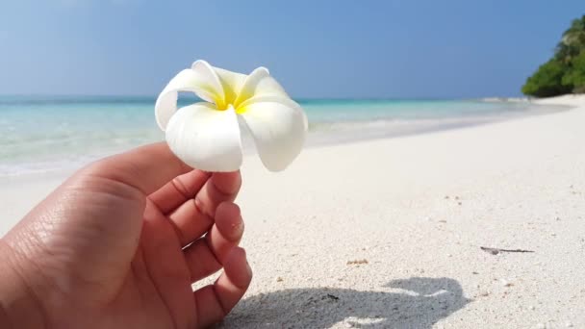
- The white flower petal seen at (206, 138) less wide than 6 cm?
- yes
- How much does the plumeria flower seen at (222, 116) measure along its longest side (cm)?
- 7.4 cm
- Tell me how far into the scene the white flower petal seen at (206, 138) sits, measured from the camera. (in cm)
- 32.1 cm
